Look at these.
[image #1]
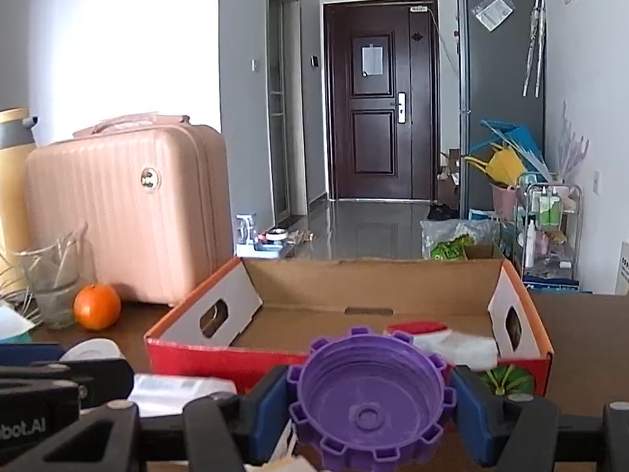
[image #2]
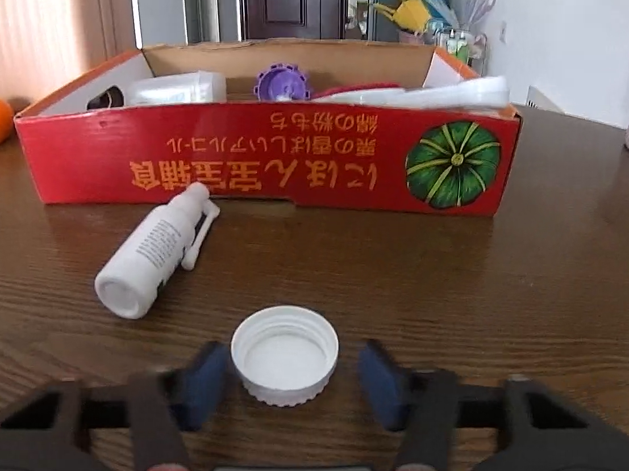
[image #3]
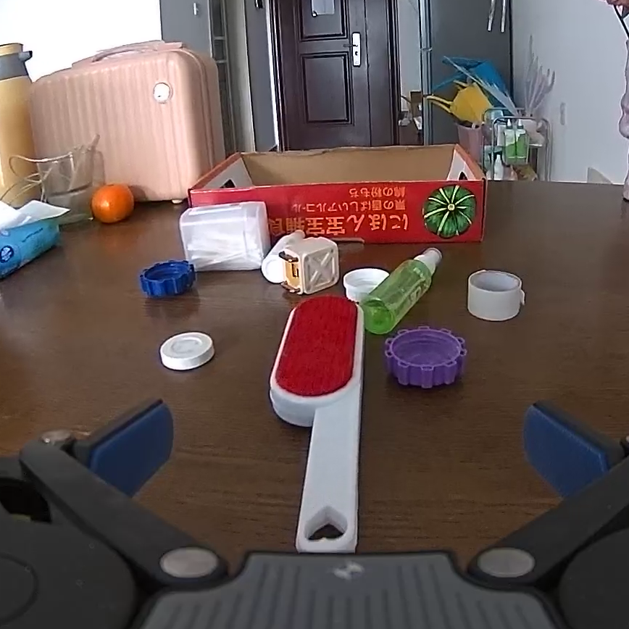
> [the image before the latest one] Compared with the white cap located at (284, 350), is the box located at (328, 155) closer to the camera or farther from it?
Farther
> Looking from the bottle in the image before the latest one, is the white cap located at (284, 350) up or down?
Down
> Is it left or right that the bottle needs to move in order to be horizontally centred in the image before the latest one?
Right
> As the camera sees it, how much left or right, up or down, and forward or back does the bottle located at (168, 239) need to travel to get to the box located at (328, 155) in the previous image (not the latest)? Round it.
Right 8 centimetres, up 5 centimetres, forward 4 centimetres
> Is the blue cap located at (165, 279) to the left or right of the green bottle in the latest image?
Left
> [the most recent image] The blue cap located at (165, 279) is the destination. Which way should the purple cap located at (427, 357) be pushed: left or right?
Left
